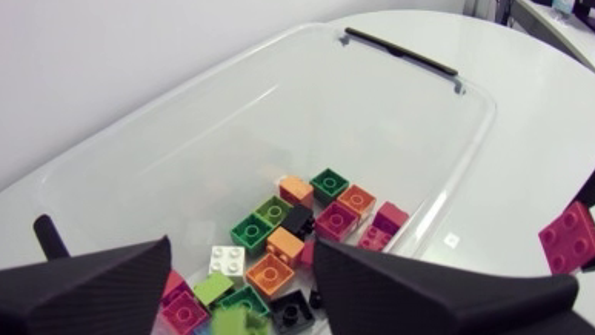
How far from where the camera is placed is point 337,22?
0.718 metres

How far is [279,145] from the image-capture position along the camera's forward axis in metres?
0.336

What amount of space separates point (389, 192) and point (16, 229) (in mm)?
463

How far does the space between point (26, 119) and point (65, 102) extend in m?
0.064

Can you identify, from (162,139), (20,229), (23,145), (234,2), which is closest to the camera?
(162,139)

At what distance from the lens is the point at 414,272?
0.067m

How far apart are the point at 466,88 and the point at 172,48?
1.447 ft

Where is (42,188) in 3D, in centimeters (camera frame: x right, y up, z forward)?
(-14.9, -1.4, 16.6)

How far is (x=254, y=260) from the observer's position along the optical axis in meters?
0.327

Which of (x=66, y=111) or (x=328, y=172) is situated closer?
(x=328, y=172)

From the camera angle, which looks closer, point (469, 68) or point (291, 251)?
point (291, 251)

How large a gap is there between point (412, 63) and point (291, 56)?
4.22 inches

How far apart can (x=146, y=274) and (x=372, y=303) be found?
0.056 metres

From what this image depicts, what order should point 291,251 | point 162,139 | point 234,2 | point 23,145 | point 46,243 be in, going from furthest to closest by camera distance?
point 234,2 → point 23,145 → point 291,251 → point 162,139 → point 46,243

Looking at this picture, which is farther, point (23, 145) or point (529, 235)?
point (23, 145)

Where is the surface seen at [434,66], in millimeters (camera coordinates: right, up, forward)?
(108, 76, 249)

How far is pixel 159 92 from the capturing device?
0.532 m

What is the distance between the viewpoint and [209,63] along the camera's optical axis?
0.575 m

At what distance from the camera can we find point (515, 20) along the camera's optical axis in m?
1.108

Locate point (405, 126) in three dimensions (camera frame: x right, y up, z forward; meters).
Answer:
(0.096, 0.035, 0.299)

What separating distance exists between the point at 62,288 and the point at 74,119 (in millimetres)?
502

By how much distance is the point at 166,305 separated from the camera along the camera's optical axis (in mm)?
272

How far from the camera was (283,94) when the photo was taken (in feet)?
1.022
